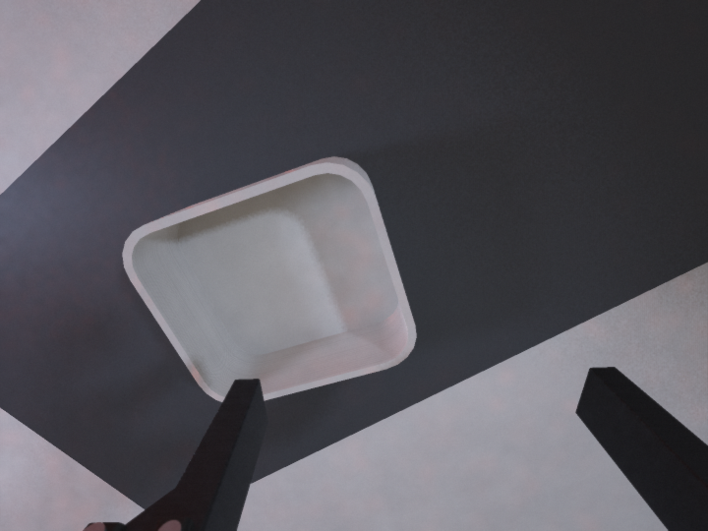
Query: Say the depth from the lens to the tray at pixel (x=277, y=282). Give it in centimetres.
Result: 20.1 cm.
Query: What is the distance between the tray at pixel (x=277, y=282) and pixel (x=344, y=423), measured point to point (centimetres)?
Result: 12.9 cm.
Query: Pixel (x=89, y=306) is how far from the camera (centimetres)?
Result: 21.2 cm.
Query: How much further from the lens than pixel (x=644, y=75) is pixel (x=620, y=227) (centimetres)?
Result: 2.9 cm.
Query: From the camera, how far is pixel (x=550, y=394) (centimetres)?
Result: 23.8 cm.
